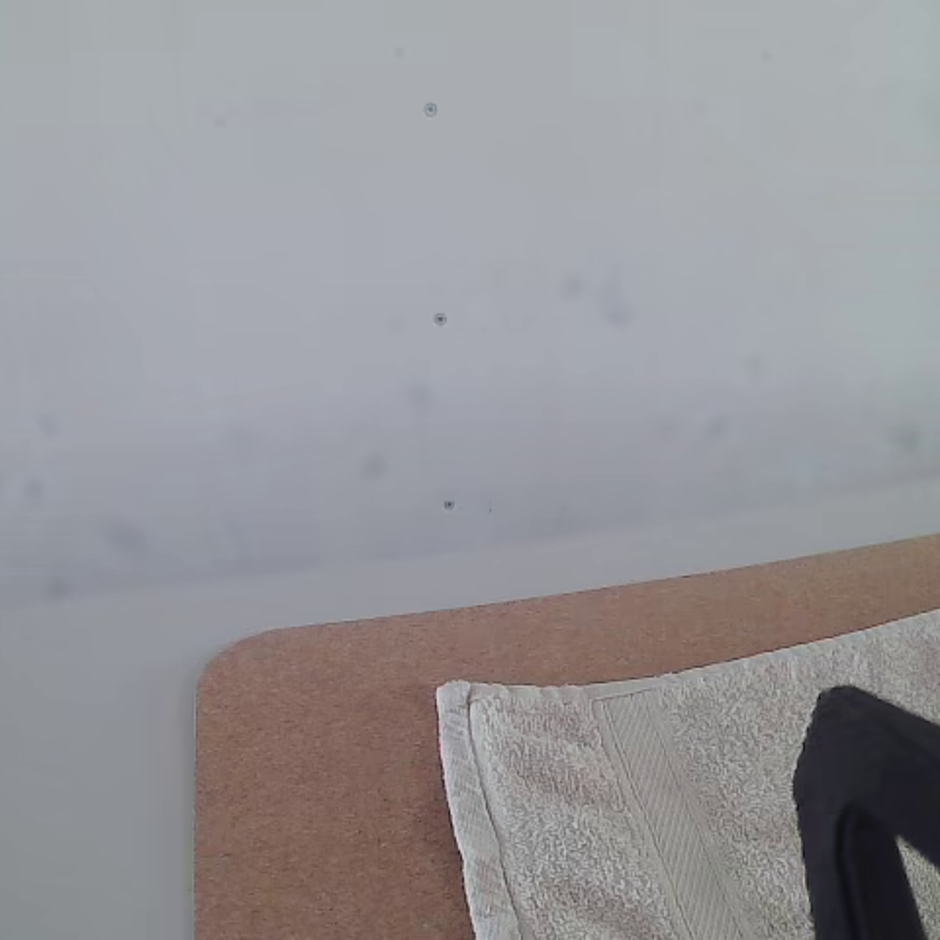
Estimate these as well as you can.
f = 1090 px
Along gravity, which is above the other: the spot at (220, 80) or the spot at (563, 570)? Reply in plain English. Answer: The spot at (220, 80) is higher.
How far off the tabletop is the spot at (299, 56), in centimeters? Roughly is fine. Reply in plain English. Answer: It's 20 cm up.
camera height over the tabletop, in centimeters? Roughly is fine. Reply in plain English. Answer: The camera is at 29 cm.
